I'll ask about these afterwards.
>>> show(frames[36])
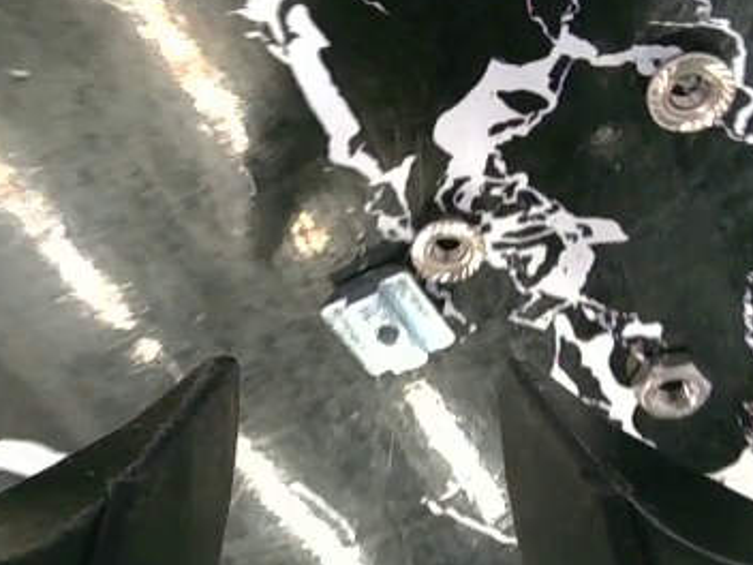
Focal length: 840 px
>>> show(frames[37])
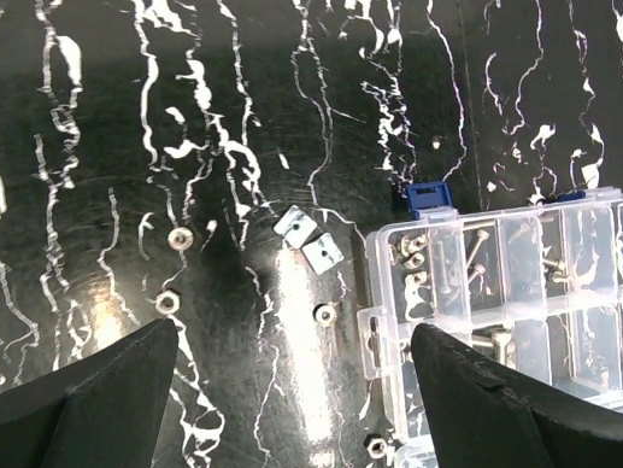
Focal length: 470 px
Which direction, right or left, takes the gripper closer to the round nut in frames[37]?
Left
